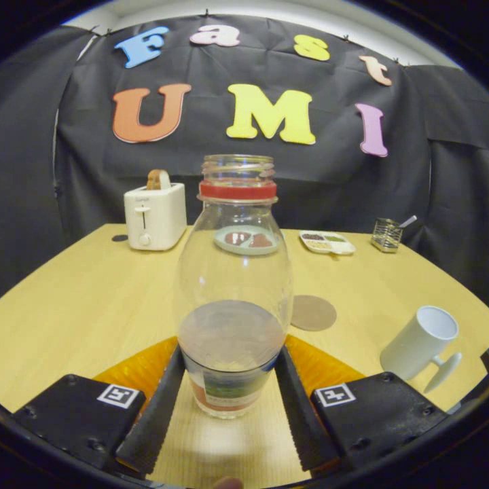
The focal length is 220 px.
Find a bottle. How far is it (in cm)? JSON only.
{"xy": [232, 294], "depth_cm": 8.9}
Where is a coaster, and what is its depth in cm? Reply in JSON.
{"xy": [314, 313], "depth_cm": 33.7}
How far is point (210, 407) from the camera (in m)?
0.135
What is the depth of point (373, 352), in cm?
24.6
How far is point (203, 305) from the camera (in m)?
0.092
